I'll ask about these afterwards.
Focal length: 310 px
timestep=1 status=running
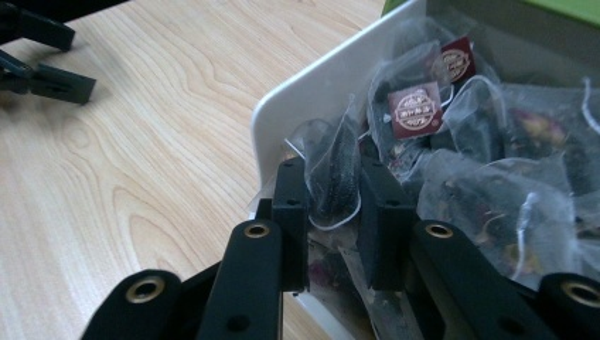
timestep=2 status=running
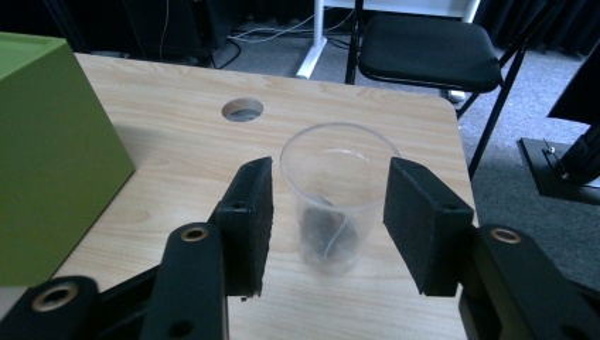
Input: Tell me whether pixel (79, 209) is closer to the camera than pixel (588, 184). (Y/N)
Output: Y
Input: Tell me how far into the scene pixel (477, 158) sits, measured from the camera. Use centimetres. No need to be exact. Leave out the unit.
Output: 91
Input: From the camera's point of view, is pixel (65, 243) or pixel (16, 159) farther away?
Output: pixel (65, 243)
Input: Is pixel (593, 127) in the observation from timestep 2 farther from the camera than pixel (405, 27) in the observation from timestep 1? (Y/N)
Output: Y
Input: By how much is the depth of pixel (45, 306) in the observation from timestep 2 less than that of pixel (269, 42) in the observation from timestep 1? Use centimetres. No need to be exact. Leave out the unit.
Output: 26
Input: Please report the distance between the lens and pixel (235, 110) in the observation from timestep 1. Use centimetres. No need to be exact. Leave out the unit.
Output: 26
